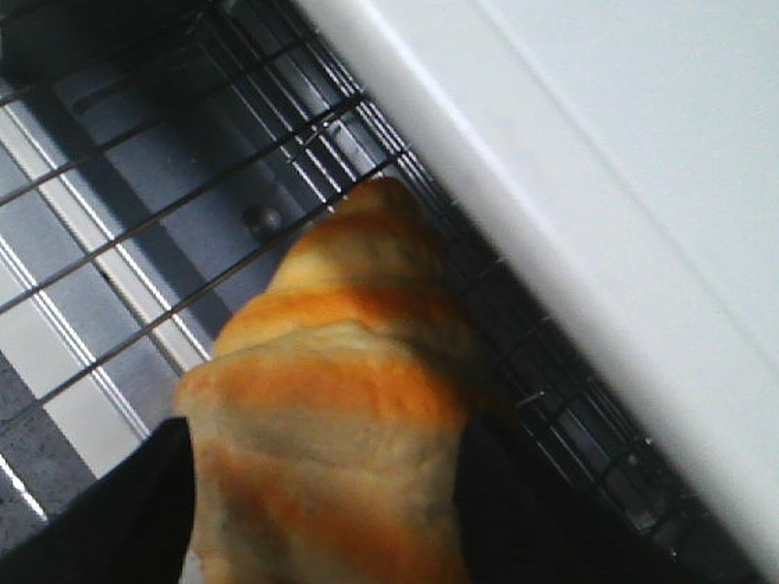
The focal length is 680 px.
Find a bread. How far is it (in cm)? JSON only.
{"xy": [335, 395], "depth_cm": 13.6}
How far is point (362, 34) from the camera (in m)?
0.079
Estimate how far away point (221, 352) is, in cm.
15.9
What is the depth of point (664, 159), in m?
0.080
